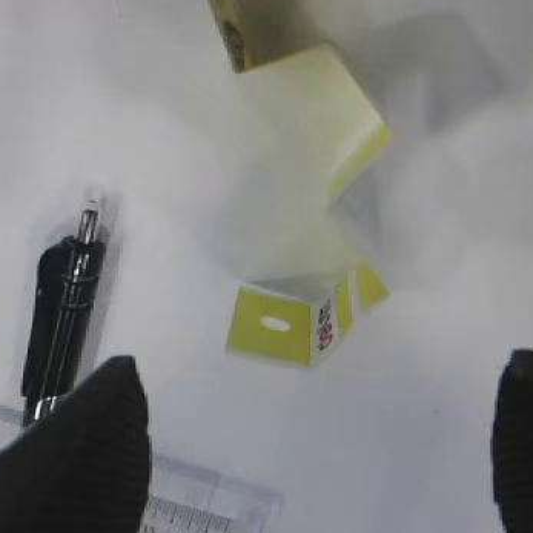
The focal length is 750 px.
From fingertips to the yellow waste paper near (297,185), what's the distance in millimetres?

It measures 86 mm.

